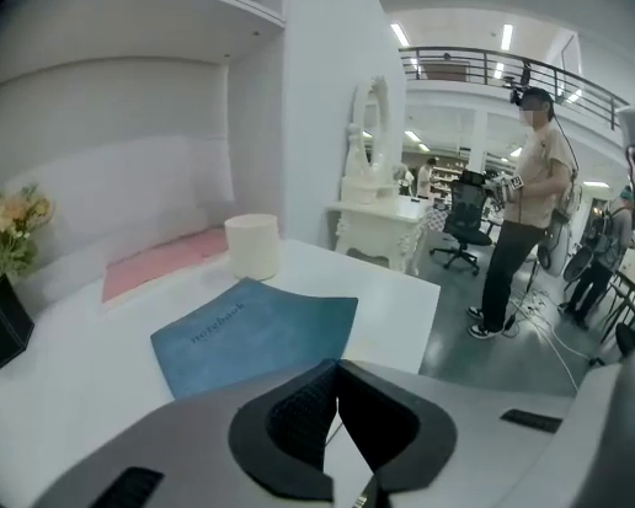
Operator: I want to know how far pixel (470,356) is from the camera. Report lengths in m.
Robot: The depth is 0.833 m.
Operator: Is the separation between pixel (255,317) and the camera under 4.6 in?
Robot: nope
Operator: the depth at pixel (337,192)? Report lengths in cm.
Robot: That's 101.8 cm.
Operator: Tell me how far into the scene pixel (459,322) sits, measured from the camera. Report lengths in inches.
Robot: 43.0 in from the camera.
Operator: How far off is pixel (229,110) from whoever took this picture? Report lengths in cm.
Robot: It's about 44.8 cm away.
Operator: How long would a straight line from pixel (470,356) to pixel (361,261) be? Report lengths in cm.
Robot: About 115.5 cm apart.
